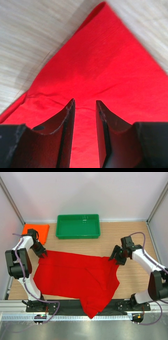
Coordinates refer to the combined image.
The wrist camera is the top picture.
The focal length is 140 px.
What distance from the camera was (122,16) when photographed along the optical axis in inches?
4.91

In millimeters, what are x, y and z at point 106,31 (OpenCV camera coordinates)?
(21, -50, 130)

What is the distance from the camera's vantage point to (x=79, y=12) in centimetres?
11.7

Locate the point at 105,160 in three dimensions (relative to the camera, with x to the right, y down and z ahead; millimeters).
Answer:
(12, 42, 73)

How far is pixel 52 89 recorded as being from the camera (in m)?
0.169

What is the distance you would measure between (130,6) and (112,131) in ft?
0.361

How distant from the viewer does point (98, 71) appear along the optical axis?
0.532 feet

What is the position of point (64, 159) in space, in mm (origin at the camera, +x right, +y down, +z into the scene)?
(-10, 41, 75)

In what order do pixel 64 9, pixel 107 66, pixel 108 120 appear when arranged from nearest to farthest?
pixel 108 120 < pixel 64 9 < pixel 107 66

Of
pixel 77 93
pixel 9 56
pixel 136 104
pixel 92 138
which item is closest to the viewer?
pixel 9 56

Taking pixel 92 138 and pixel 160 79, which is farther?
pixel 92 138

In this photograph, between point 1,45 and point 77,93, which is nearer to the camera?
point 1,45

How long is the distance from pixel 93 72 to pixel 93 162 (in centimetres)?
32.9

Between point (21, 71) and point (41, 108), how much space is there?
60mm

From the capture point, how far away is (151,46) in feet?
0.497

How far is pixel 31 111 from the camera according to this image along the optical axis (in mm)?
191

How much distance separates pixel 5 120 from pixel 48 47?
4.98 inches

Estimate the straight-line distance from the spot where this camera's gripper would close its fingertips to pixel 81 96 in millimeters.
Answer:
38

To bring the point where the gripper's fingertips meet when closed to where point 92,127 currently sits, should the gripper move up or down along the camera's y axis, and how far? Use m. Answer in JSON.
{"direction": "down", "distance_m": 0.062}

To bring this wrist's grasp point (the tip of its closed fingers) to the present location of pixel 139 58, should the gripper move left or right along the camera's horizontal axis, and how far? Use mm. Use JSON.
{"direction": "right", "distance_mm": 62}

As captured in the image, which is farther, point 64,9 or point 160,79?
point 160,79

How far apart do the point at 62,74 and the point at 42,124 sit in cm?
8.4

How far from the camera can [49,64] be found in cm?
14.7

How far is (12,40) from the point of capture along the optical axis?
0.409 feet

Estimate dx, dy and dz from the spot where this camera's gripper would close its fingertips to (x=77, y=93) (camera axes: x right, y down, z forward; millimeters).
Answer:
(-11, -6, 33)

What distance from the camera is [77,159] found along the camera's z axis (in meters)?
0.352

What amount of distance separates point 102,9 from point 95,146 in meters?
0.286
